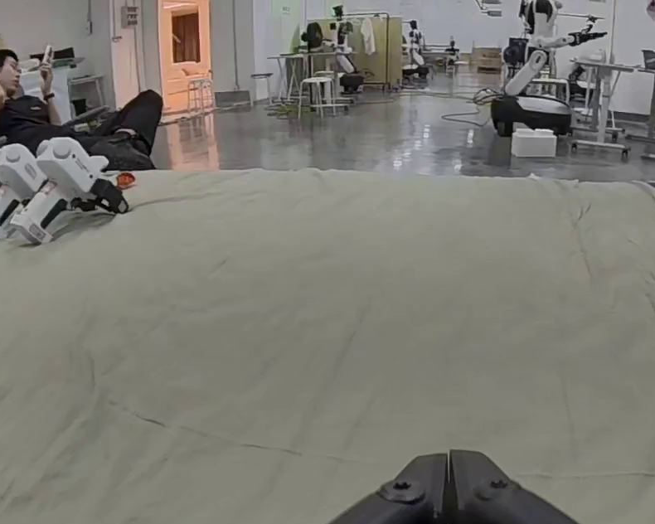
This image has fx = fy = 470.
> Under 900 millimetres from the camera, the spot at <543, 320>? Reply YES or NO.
YES
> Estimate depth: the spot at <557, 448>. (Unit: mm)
294
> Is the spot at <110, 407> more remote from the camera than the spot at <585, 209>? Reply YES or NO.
NO
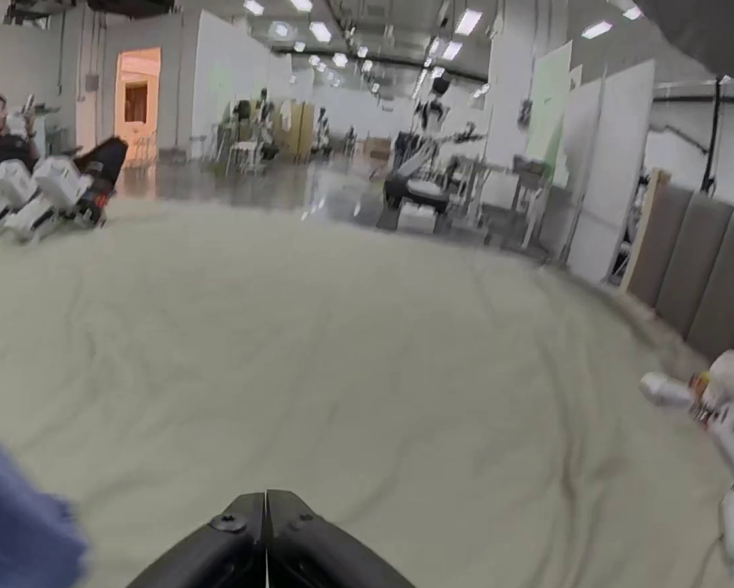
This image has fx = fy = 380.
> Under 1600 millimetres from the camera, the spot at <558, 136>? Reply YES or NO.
NO
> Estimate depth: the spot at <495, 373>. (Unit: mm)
456
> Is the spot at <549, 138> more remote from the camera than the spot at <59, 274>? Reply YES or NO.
YES
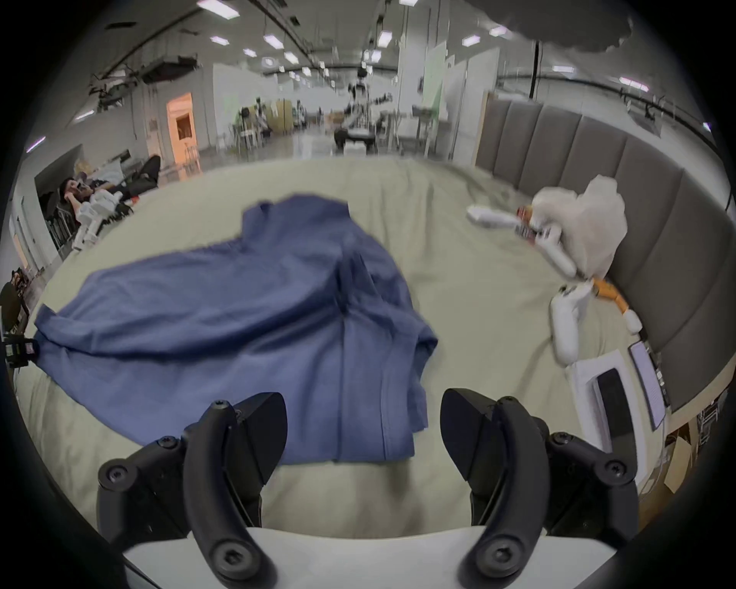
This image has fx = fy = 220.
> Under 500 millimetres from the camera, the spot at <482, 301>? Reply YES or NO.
YES
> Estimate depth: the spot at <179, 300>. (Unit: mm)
202
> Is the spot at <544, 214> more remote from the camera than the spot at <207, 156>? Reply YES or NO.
NO
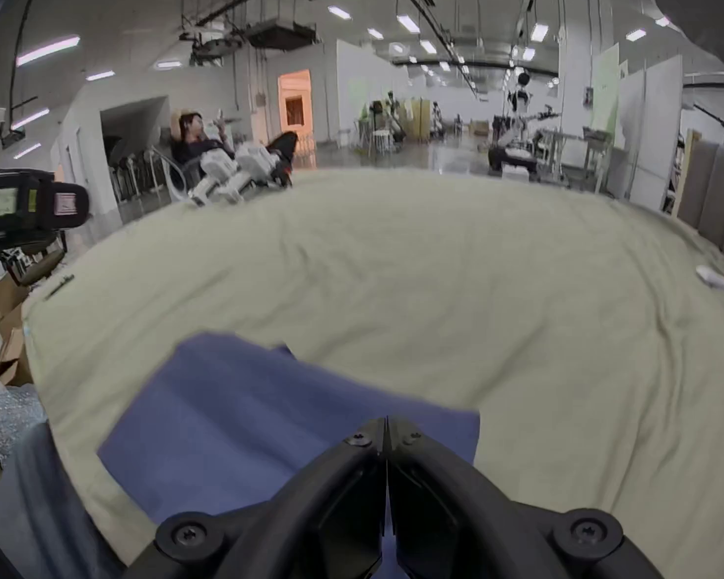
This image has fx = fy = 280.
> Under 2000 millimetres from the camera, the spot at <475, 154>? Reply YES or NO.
NO
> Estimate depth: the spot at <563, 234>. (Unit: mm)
433
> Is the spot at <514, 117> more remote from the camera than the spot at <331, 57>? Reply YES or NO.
NO
